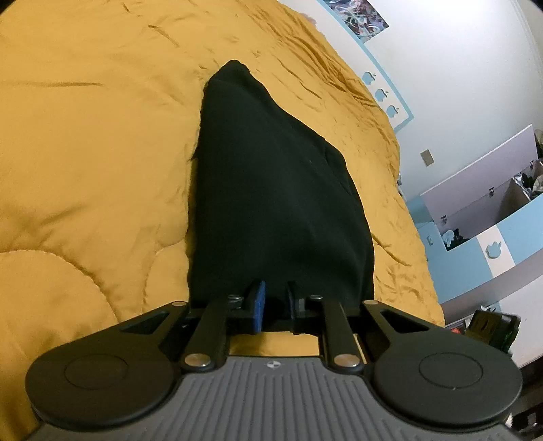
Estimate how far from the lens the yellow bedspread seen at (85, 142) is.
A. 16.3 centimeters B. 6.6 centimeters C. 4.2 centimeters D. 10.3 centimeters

D

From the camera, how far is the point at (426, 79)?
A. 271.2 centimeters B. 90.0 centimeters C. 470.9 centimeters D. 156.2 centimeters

D

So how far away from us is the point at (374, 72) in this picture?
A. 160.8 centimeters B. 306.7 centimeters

A

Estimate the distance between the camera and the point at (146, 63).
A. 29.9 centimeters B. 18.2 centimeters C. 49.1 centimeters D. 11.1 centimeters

B

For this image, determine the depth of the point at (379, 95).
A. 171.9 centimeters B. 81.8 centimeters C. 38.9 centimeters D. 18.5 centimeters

A

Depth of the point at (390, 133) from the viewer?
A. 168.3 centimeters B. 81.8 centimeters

A

